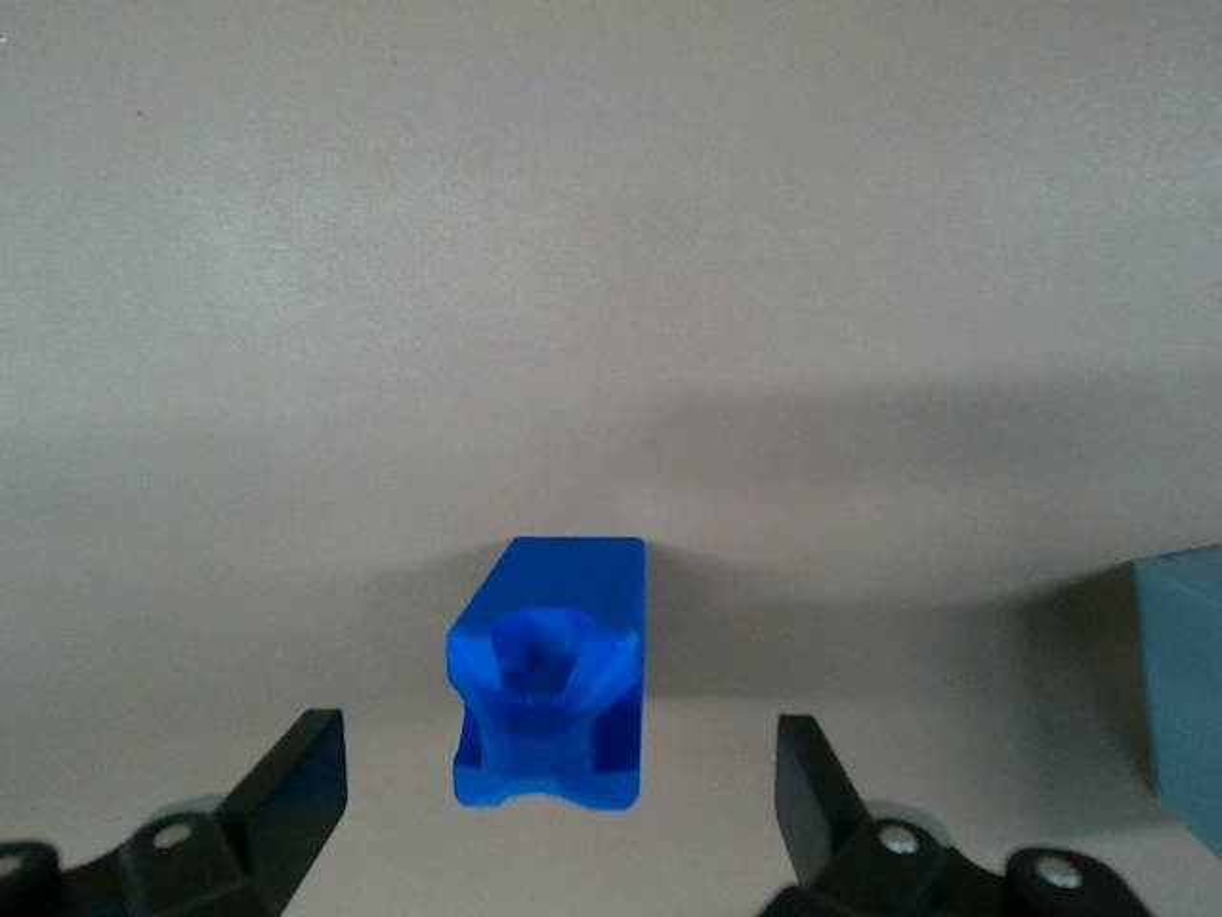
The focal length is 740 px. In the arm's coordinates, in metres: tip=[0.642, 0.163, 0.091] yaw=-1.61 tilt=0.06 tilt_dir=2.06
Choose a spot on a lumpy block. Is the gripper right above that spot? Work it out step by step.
Lumpy block: at (550, 681)
Spot straight below the gripper: (579, 688)
Error right in the picture ≈ -0.006 m
Error up in the picture ≈ 0.000 m
Picture right, in the arm's axes = (cos(yaw), sin(yaw)) = (cos(-1.61), sin(-1.61)) = (-0.039, -0.999)
Picture up, in the arm's axes = (-sin(yaw), cos(yaw)) = (0.999, -0.039)
Move = error right · picture right + error up · picture up = -0.006 · (-0.039, -0.999) + 0.000 · (0.999, -0.039) = (0.000, 0.006) m
Goal = tip + move = (0.642, 0.163) + (0.000, 0.006) = (0.642, 0.169) m
Length of the move = √(0.000² + 0.006²) = 0.006 m
Lined up (within 0.02 m)? 0.006 < 0.02, so yes
